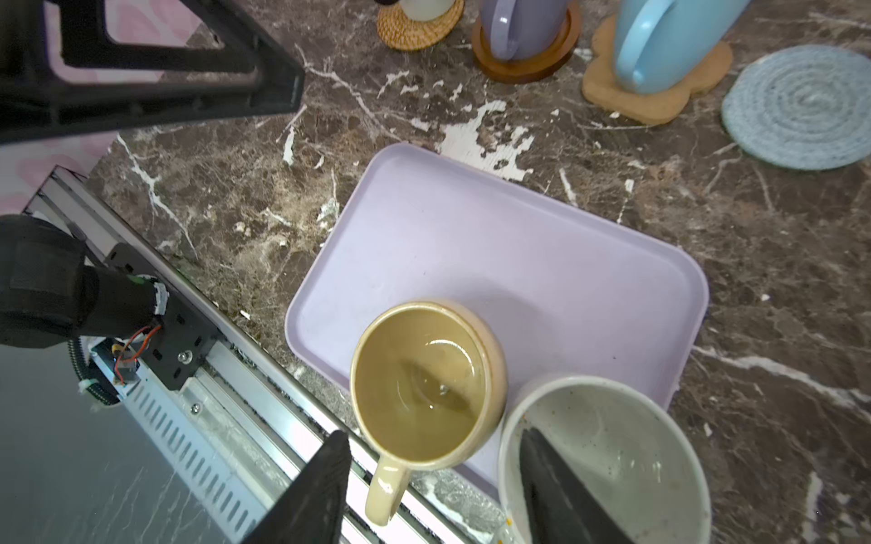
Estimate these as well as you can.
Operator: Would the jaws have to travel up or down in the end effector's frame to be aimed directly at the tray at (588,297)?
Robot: The gripper should go down.
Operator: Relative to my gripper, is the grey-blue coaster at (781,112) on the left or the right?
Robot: Right.
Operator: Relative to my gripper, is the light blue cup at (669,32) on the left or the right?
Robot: Right.
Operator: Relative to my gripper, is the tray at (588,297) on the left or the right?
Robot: Right.
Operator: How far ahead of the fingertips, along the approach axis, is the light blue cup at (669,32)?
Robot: Approximately 19.6 cm.
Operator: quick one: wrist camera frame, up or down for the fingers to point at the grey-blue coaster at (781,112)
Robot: Up, in the camera frame.
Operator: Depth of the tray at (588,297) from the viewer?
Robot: Approximately 24.9 cm.
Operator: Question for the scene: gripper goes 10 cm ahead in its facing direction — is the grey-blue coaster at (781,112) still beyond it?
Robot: yes
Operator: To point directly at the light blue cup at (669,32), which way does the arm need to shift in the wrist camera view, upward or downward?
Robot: The gripper should go up.
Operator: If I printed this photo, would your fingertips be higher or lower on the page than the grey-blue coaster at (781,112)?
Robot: In the photo, the fingertips appear lower than the grey-blue coaster at (781,112).
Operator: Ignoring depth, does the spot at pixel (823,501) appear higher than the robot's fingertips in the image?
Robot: No.
